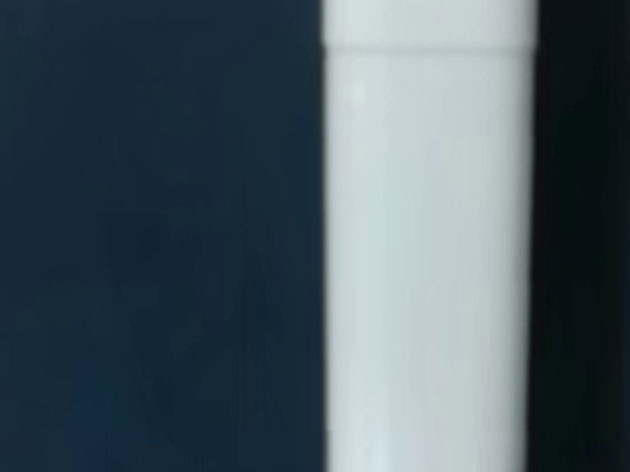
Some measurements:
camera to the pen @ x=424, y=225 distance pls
The depth is 10.0 centimeters.
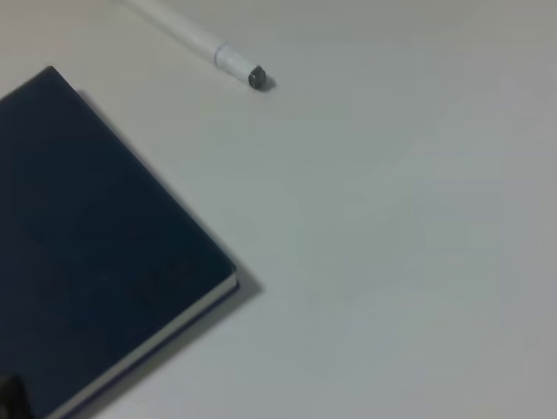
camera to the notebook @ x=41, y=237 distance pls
The depth is 44.0 centimeters.
